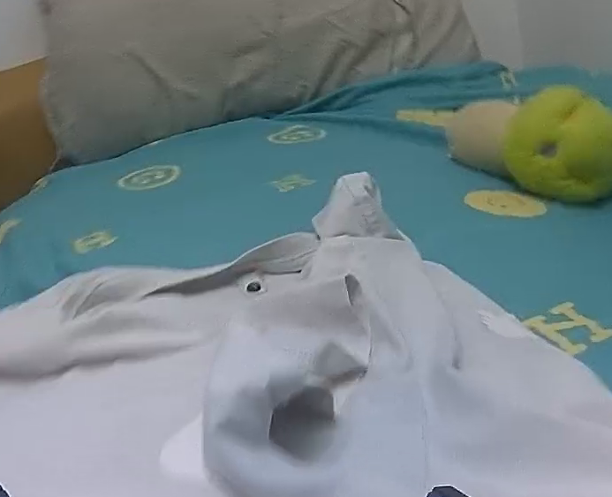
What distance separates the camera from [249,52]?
0.960 m

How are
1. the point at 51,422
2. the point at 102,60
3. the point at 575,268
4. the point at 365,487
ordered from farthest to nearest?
the point at 102,60 → the point at 575,268 → the point at 51,422 → the point at 365,487

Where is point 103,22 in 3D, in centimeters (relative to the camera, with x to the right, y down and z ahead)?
(-29.8, -35.5, 93.5)

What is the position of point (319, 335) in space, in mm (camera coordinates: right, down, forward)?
(7, 43, 320)

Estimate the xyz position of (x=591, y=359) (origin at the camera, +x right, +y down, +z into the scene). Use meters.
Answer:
(0.155, 0.055, 0.326)

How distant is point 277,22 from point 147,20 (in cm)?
19.7

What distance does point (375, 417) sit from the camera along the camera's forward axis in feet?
0.913

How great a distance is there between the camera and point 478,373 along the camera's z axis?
29.6 centimetres

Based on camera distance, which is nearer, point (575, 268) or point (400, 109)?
point (575, 268)

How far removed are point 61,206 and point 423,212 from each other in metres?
0.441

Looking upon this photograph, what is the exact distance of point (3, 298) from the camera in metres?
0.534

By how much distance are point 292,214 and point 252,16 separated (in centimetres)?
49.6

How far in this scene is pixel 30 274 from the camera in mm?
566

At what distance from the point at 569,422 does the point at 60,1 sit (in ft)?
3.217

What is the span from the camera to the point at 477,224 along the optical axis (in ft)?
1.709

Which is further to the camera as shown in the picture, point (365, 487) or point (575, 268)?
point (575, 268)

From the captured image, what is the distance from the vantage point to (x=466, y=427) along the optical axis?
0.260 m

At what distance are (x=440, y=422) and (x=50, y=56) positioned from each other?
0.901 metres

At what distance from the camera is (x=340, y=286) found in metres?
0.354

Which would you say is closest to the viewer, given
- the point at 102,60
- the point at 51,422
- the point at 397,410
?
the point at 397,410

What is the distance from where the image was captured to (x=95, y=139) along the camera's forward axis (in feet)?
3.100

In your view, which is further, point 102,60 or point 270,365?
point 102,60

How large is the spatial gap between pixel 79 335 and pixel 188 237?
0.703 ft
